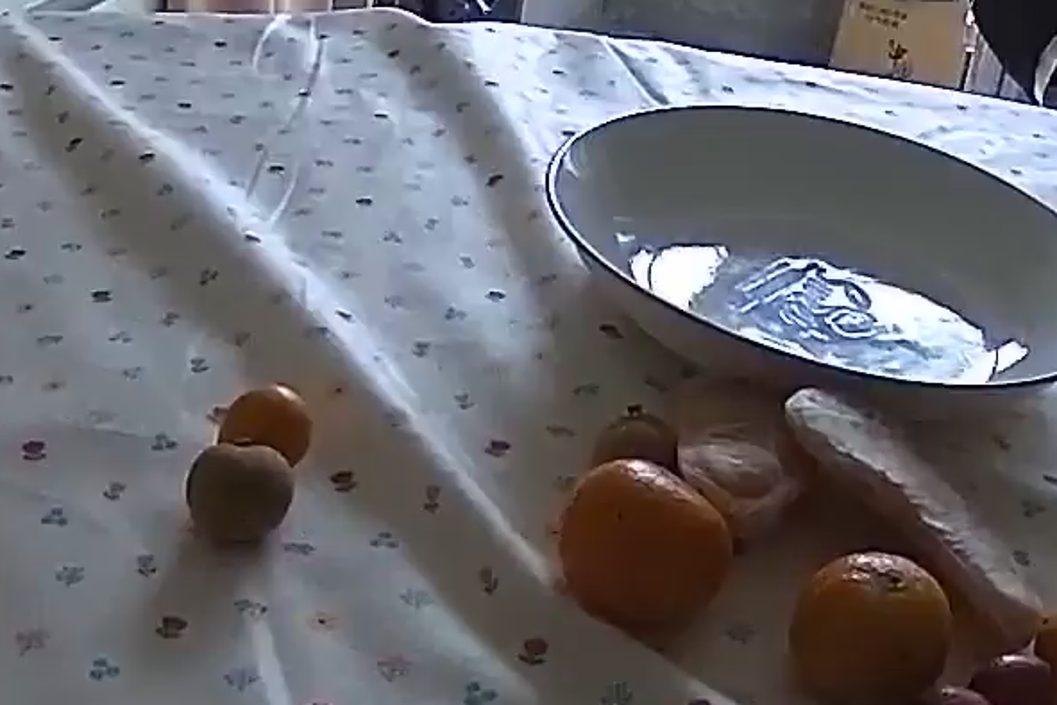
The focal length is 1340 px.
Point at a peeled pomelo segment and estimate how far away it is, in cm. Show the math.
Pixel: (916, 516)
Edges: (797, 392), (1037, 633)
Size in the image = √((1037 - 797)² + (633 - 392)²) = 340 px
True size ≈ 9.2 cm
Distance = focal length × true size / size in the image = 1340 × 9.2 / 340 = 36.3 cm
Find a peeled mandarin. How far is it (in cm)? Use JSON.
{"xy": [732, 475], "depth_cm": 35.1}
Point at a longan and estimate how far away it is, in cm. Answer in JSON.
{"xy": [240, 492], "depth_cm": 32.5}
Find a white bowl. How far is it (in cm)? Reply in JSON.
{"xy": [830, 242], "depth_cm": 51.5}
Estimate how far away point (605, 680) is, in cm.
31.4
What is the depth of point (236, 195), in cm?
46.8
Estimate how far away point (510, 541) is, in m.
0.34
